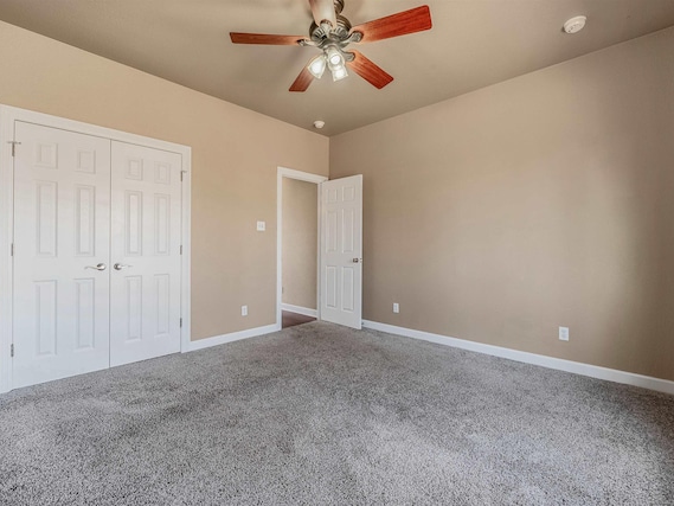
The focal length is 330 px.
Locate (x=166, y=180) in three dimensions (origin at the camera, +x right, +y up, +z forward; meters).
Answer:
(-1.76, 0.74, 3.36)

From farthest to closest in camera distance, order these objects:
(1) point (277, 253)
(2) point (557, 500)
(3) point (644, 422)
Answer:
(1) point (277, 253) > (3) point (644, 422) > (2) point (557, 500)

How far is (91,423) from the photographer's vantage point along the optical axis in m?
2.08

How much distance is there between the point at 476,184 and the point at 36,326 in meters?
4.29

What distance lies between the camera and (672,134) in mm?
2548

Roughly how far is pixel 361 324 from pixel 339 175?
7.22 feet

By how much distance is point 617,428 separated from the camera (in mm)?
2084

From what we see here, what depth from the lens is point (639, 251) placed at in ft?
8.78

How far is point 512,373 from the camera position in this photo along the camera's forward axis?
2.95 m

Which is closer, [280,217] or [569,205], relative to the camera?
[569,205]

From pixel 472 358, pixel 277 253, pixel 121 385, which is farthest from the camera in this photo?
pixel 277 253

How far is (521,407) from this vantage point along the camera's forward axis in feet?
7.73

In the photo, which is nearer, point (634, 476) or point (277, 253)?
point (634, 476)

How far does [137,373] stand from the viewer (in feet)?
9.52

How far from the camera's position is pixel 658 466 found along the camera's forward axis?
1725mm

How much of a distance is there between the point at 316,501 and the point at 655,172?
3335 mm

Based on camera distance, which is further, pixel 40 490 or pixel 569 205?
pixel 569 205

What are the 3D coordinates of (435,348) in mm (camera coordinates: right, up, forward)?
(1091, -1066, 3662)

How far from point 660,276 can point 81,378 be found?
4.79 metres

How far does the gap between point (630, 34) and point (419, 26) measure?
6.60ft

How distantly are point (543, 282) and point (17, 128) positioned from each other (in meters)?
4.67

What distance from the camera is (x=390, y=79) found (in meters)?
2.54

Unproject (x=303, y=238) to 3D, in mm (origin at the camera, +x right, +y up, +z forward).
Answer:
(-582, 250, 5709)
